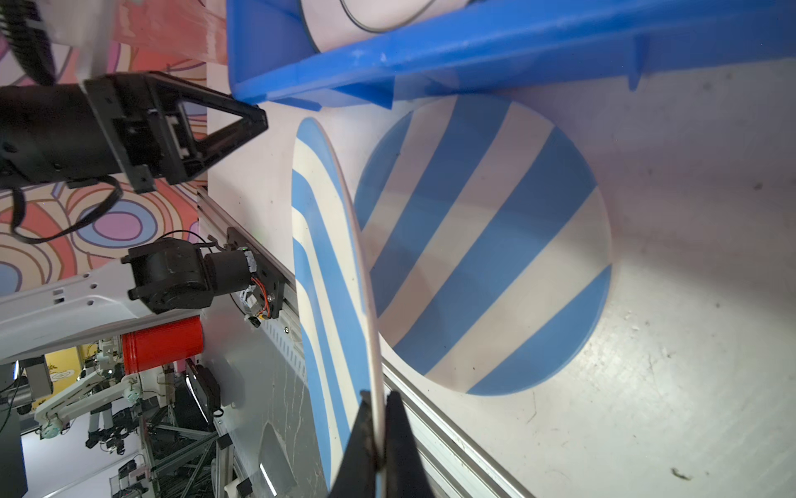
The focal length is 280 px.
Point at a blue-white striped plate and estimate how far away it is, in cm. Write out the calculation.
Location: (479, 206)
Opposite edges: (455, 96), (517, 390)
Span in the image = sqrt((517 - 455)^2 + (390 - 96)^2) = 300 px
Actual span: about 18.9 cm
Depth = focal length * actual span / span in the image = 280 * 18.9 / 300 = 17.6 cm
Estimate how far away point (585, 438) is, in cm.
16.6
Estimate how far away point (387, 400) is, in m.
0.09
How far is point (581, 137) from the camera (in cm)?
15.1
